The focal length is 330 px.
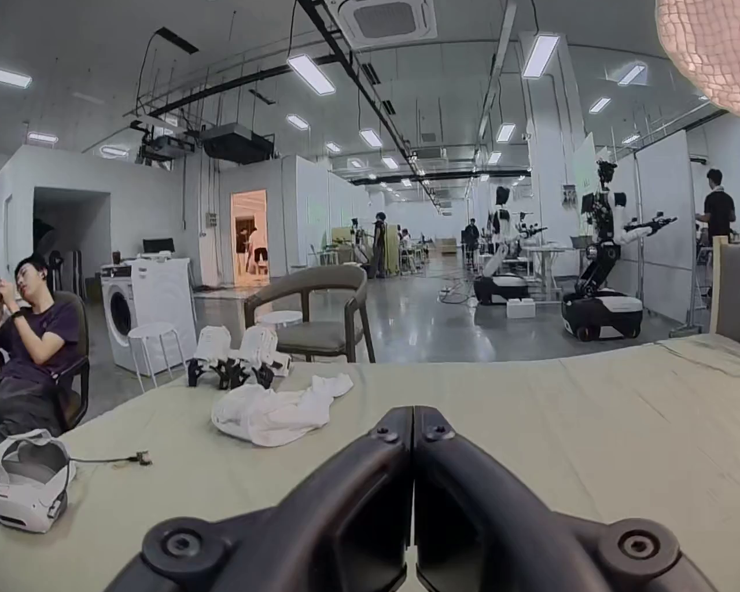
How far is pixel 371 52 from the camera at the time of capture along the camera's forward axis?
18.509 feet

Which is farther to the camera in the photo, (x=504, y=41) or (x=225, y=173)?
(x=225, y=173)

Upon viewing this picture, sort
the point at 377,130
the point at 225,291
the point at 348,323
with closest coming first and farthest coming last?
1. the point at 348,323
2. the point at 225,291
3. the point at 377,130

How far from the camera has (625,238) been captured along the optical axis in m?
2.047

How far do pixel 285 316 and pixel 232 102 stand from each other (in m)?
6.478

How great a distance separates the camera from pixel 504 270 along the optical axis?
4.662 metres

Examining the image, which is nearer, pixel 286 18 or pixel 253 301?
pixel 253 301

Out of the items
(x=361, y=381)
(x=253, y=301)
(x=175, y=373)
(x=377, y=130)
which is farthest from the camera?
(x=377, y=130)

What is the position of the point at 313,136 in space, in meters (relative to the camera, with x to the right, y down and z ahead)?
(-1.539, -4.039, 7.682)

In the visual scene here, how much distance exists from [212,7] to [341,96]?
3.505 m

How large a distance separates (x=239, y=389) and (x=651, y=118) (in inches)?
378.18

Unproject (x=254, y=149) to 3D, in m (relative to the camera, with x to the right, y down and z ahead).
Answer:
(-2.652, -3.192, 6.599)

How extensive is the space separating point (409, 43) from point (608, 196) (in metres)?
5.585

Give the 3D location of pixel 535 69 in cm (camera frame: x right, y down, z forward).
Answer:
(233.6, -328.9, 355.8)

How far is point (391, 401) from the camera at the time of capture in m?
0.829

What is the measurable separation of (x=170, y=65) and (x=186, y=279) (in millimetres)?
6018

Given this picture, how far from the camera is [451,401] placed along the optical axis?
2.589 ft

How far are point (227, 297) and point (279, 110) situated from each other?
4580mm

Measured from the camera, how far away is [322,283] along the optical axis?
1.908 m

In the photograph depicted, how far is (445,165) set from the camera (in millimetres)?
7504

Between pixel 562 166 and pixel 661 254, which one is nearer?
pixel 661 254

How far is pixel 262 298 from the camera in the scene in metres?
1.704

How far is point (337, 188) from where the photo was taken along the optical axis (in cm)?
769.6
